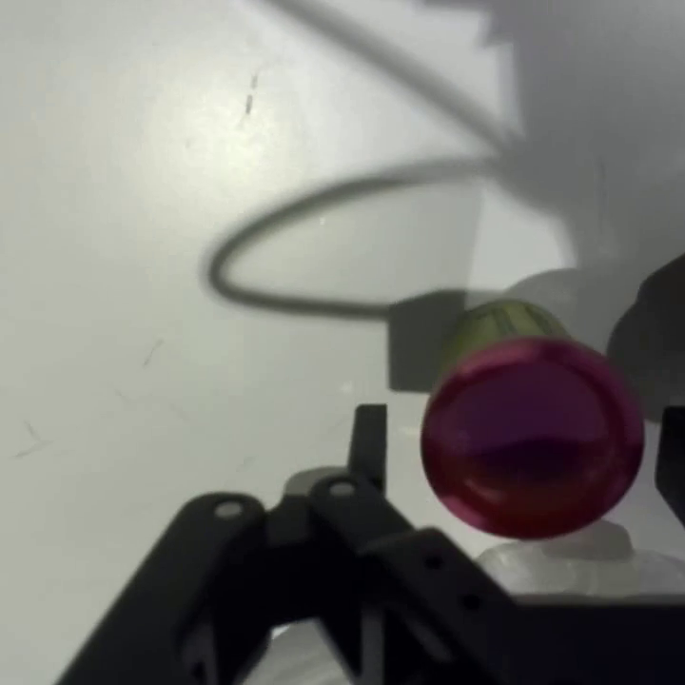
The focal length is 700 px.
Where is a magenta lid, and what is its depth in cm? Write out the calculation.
Pixel: (533, 429)
Edge pixels: (421, 438), (643, 438)
Size in the image = 643 - 421 = 222 px
Real size ≈ 5.1 cm
Depth = focal length · real size / size in the image = 700 · 5.1 / 222 = 16.1 cm
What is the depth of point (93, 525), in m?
0.239
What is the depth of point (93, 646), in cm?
8.6
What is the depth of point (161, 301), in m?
0.209
